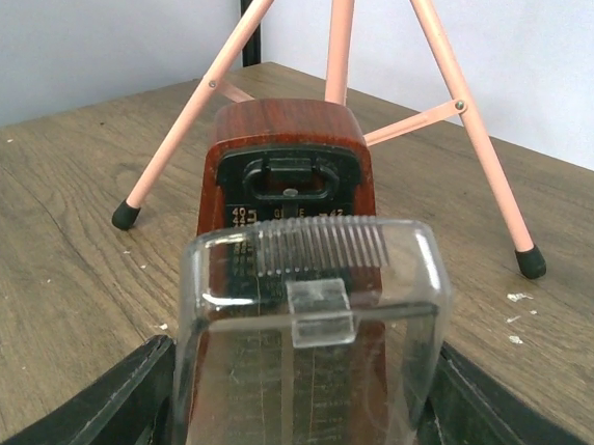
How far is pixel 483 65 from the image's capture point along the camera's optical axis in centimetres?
54.4

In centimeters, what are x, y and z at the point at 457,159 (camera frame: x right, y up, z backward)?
(20.3, 8.0, -51.3)

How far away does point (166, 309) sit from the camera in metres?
0.30

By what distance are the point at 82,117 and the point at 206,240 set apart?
23.64 inches

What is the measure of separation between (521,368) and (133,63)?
28.24 inches

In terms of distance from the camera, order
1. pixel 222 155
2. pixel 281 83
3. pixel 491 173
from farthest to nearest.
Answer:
1. pixel 281 83
2. pixel 491 173
3. pixel 222 155

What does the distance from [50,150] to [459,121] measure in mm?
558

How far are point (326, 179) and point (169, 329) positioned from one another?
0.24m

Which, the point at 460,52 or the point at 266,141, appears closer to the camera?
the point at 266,141

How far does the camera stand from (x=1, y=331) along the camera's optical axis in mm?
279

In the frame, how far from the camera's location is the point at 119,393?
6.5 cm

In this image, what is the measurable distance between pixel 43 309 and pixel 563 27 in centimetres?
59.9

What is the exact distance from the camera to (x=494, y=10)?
0.51 m

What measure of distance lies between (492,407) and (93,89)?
29.79 inches

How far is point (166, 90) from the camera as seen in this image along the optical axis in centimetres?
67.1

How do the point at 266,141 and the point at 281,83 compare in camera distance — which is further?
the point at 281,83

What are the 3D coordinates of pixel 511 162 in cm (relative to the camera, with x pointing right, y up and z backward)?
(27.0, 7.6, -51.1)

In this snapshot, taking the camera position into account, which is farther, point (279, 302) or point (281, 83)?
point (281, 83)

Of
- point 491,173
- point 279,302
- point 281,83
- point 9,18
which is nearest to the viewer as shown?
point 279,302

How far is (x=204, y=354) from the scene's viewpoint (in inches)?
2.68

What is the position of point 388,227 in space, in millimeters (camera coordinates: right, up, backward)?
(16, -1, -71)

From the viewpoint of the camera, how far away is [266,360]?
70 mm

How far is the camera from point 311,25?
28.43 inches
